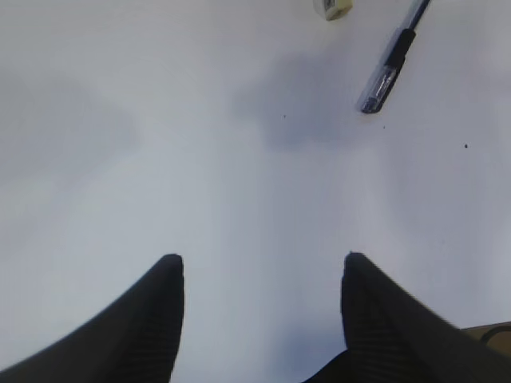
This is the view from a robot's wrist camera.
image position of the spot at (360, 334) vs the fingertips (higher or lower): lower
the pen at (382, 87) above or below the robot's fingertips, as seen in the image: above
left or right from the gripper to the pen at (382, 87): right
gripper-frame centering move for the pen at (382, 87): right 9 centimeters; up 3 centimeters
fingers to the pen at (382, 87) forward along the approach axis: 19 centimeters
